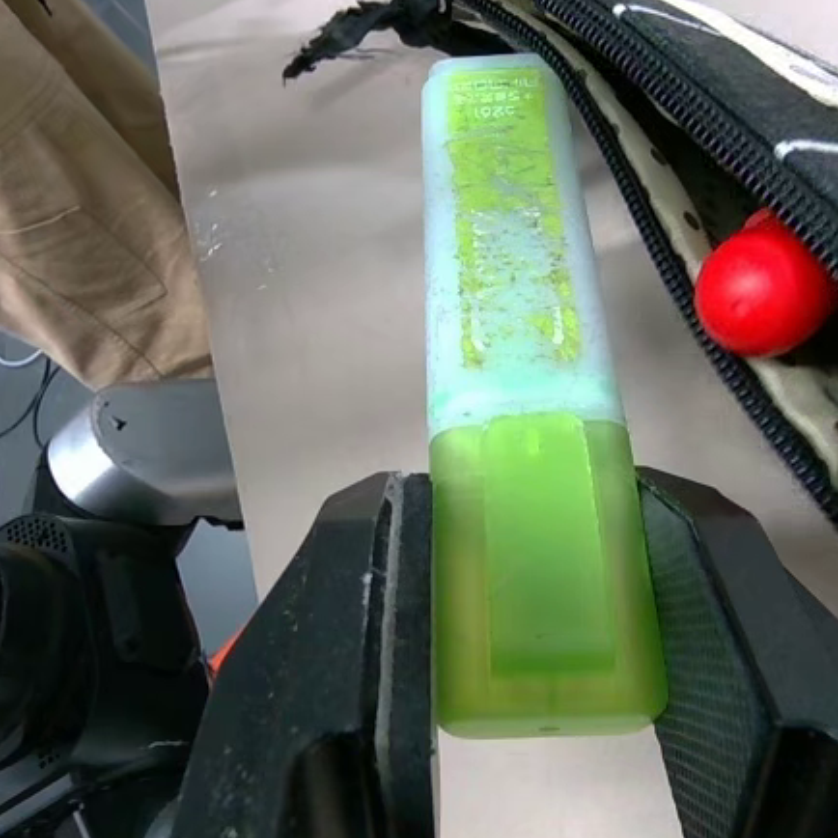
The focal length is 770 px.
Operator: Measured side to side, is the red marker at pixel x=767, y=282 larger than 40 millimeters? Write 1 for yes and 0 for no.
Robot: 0
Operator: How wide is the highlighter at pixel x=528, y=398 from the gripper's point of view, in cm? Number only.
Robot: 2.4
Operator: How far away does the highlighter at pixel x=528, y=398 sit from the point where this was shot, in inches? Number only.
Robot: 3.7
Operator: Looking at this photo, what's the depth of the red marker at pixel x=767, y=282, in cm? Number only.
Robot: 10.4
